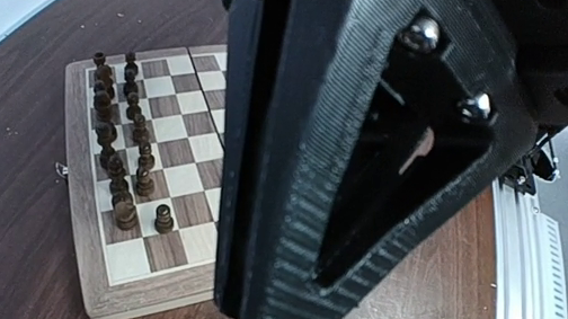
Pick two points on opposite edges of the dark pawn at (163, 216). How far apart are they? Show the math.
Actual size ≈ 2.2 cm
Opposite edges: (163, 204), (163, 232)
Size in pixels = 232 − 204 = 28 px
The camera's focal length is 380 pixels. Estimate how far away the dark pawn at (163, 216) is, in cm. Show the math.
Distance = focal length × actual size ÷ size in pixels = 380 × 2.2 ÷ 28 = 29.9 cm
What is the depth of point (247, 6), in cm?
8.0
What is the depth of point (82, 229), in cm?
27.5
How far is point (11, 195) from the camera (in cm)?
29.7
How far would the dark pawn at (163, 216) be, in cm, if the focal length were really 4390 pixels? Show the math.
Distance = focal length × actual size ÷ size in pixels = 4390 × 2.2 ÷ 28 = 344.9 cm
